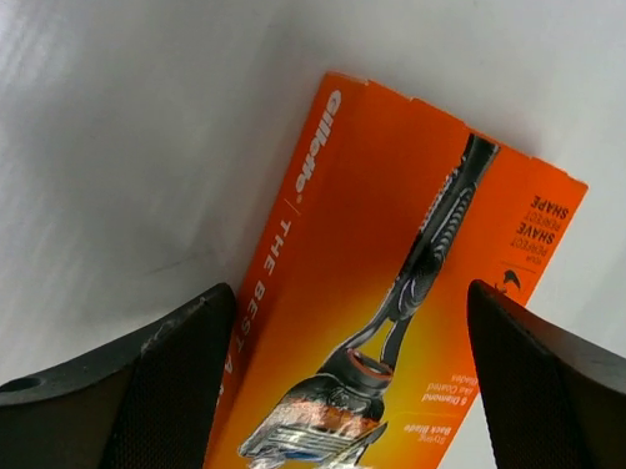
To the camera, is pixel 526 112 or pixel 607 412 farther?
pixel 526 112

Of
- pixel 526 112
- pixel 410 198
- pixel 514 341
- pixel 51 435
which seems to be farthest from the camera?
pixel 526 112

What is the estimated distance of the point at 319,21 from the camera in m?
0.134

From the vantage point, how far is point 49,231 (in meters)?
0.130

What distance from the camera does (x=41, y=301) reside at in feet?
0.449

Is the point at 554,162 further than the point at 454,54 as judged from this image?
Yes

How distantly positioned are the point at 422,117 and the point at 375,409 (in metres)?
0.098

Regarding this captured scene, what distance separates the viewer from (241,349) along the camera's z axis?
145 millimetres

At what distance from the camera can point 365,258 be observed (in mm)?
138

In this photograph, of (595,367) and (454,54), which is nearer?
(595,367)

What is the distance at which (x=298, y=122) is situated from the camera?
0.470 feet

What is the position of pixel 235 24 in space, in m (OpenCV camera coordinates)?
(-0.020, -0.054, 0.127)

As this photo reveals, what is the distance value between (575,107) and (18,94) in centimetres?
18.1

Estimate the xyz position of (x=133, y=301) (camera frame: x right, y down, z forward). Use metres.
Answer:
(-0.052, 0.019, 0.147)

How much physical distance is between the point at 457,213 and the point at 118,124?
96 mm

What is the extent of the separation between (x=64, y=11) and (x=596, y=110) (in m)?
0.184

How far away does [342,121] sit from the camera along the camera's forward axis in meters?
0.124

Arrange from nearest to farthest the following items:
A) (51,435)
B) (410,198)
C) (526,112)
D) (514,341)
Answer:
(51,435), (514,341), (410,198), (526,112)

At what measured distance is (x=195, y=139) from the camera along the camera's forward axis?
13.5 centimetres

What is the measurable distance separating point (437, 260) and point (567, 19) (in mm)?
99

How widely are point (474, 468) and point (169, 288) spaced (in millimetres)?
199

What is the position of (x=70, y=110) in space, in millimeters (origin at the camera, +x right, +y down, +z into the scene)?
(-58, -30, 121)

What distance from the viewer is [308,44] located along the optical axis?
13.6 cm
